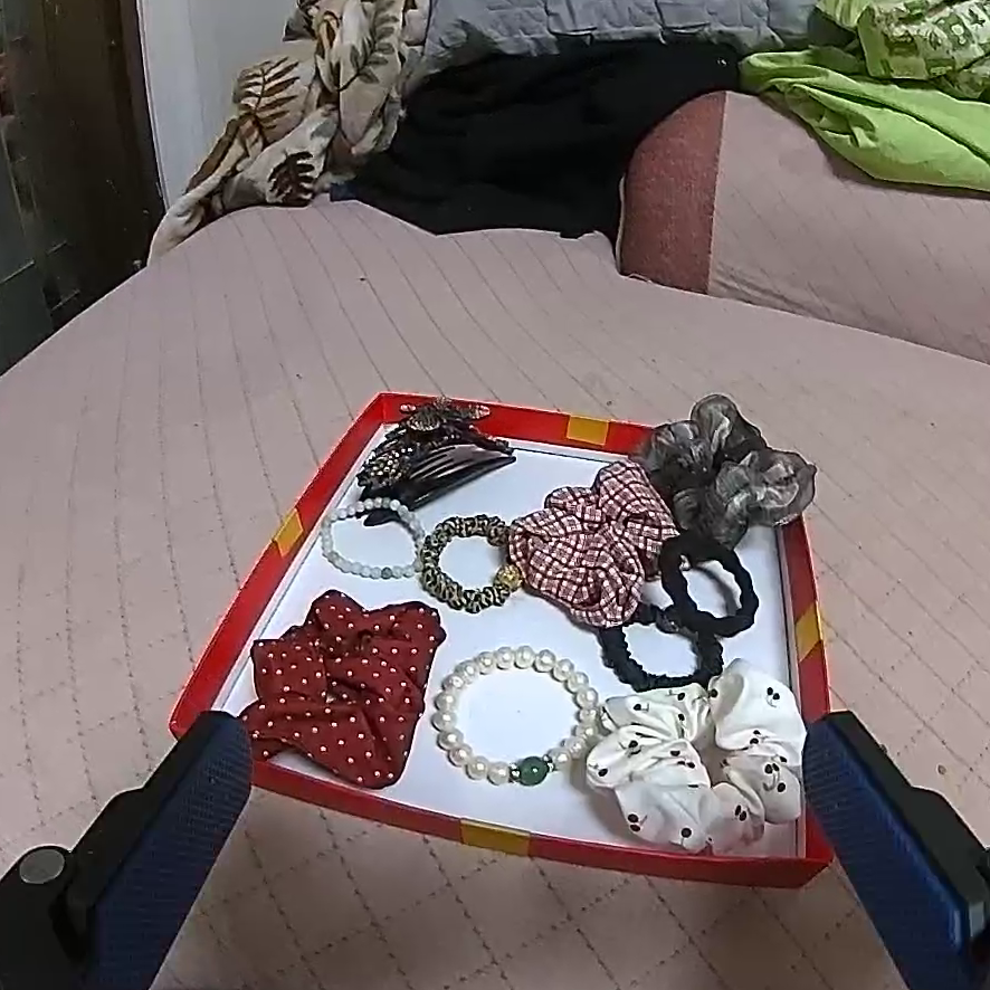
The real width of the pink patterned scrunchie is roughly 8cm.
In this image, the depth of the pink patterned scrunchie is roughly 33cm.
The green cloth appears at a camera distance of 54cm.
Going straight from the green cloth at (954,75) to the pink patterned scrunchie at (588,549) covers 71cm.
